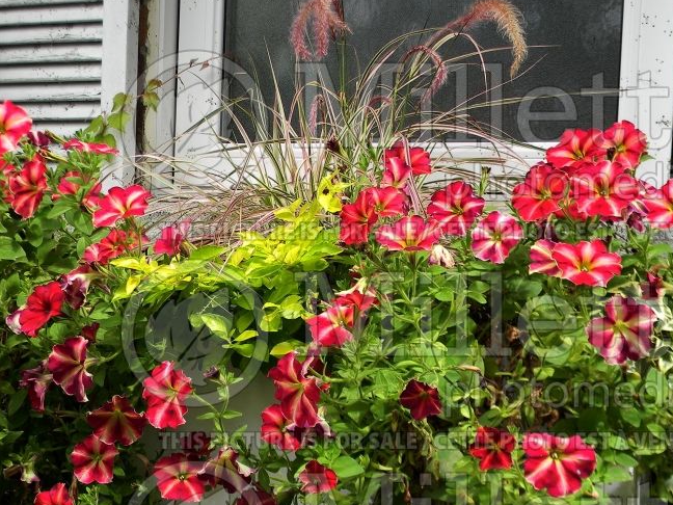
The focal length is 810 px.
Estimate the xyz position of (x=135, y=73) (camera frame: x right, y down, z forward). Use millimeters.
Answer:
(-419, -373, 1680)

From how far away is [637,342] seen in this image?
89 cm

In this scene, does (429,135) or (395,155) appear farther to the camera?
(429,135)

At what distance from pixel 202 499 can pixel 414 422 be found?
11.1 inches

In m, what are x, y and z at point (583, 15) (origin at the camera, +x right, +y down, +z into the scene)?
(0.46, -0.44, 1.58)

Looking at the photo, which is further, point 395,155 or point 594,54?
point 594,54

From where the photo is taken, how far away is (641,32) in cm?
149

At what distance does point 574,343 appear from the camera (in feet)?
3.06

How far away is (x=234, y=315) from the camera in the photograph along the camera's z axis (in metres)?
1.05

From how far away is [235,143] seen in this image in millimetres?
1662

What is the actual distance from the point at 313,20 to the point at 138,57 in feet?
1.26

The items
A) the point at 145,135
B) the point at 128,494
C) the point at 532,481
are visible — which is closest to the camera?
the point at 532,481

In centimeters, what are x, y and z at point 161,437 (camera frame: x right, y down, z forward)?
(-24, 25, 106)

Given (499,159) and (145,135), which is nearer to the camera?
(499,159)

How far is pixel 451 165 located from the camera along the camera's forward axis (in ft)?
4.77

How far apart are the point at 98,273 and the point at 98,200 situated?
17 centimetres

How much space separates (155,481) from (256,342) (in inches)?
9.0

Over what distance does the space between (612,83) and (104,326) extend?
103cm

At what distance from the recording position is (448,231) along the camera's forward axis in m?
1.05

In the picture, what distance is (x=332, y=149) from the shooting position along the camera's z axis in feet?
4.01

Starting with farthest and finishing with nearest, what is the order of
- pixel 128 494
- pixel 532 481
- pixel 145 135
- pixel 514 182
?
pixel 145 135 → pixel 514 182 → pixel 128 494 → pixel 532 481

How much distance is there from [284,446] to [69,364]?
0.99 feet

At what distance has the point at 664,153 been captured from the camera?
4.65ft
